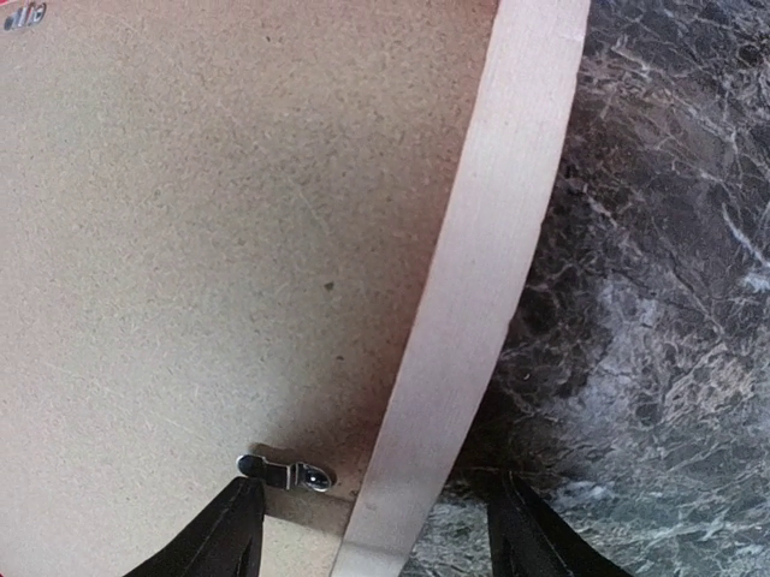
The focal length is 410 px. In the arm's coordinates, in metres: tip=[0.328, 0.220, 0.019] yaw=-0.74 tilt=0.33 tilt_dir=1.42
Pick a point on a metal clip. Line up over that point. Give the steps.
Metal clip: at (282, 475)
Where the gripper would land: (375, 498)
Error right in the picture ≈ -0.024 m
Error up in the picture ≈ 0.005 m
Picture right, in the arm's axes = (cos(yaw), sin(yaw)) = (cos(-0.74), sin(-0.74)) = (0.738, -0.674)
Picture up, in the arm's axes = (-sin(yaw), cos(yaw)) = (0.674, 0.738)
Move = error right * picture right + error up * picture up = -0.024 * (0.738, -0.674) + 0.005 * (0.674, 0.738) = (-0.014, 0.020) m
New position = tip + move = (0.328, 0.220) + (-0.014, 0.020) = (0.314, 0.240) m
Distance to move = sqrt((-0.014)^2 + 0.020^2) = 0.024 m
Already lined up (within 0.02 m)? 0.024 >= 0.02, so no
